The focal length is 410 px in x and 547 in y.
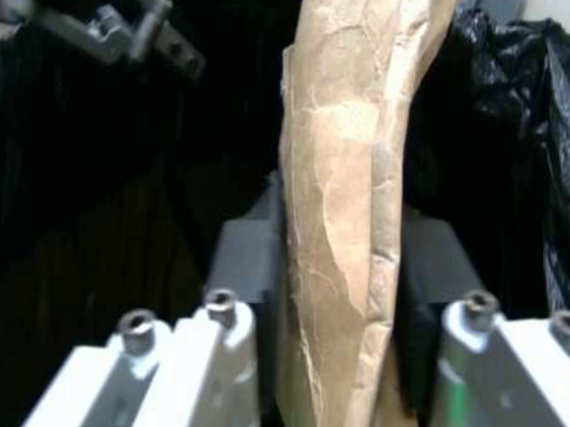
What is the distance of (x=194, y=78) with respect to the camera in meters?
0.219

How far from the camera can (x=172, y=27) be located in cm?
20.4

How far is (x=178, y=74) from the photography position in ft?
0.711

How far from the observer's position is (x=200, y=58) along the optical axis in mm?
213

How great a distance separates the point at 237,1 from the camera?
0.195 meters
